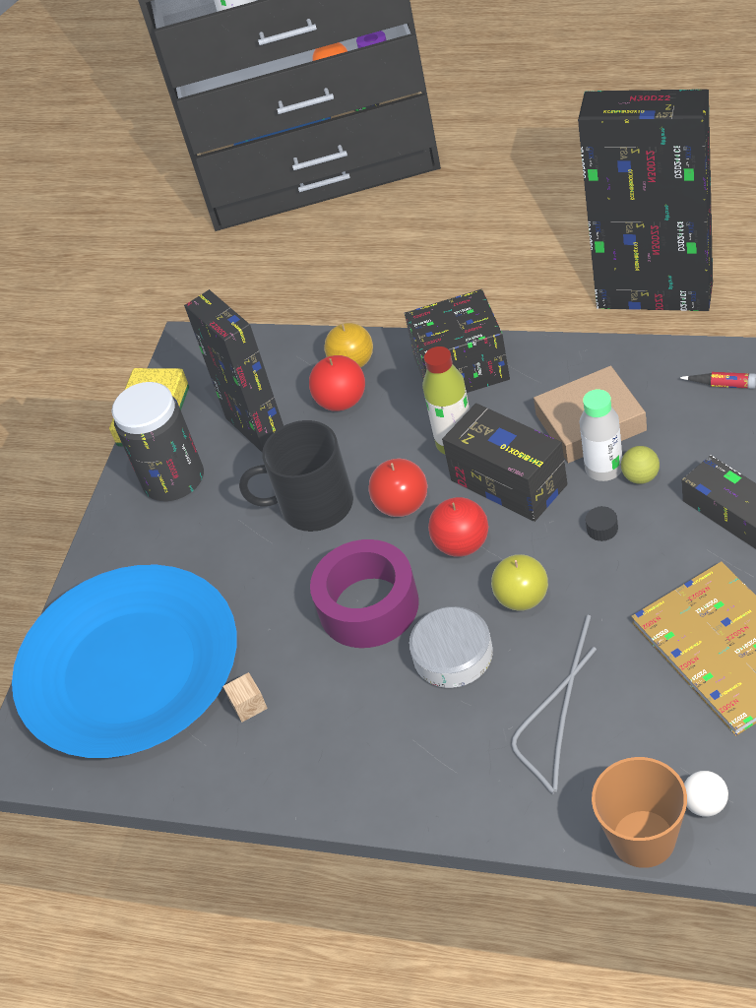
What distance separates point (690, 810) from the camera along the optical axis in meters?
1.473

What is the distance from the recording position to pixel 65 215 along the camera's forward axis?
3799mm

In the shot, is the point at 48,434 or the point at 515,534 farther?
the point at 48,434

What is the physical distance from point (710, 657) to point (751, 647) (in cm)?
4.3

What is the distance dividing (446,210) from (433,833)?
2.260m

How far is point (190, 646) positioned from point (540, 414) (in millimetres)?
489

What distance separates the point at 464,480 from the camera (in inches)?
70.52

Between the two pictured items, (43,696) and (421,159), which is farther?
(421,159)

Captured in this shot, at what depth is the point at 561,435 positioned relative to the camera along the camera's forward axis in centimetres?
178.4

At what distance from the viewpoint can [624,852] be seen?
1.438 m

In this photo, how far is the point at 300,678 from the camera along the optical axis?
1.670 metres

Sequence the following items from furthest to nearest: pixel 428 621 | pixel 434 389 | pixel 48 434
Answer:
pixel 48 434
pixel 434 389
pixel 428 621

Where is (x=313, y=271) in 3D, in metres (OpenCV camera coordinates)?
(-0.145, -0.522, 3.498)

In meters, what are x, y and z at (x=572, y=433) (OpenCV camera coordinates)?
(0.222, -0.080, 1.783)

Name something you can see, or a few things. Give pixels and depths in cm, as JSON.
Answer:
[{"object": "marker", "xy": [724, 379], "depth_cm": 181.7}, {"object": "jar", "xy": [157, 441], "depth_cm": 178.8}]

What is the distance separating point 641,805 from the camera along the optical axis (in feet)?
4.885

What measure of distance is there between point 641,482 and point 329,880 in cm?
107.0

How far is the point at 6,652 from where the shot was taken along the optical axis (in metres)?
2.948
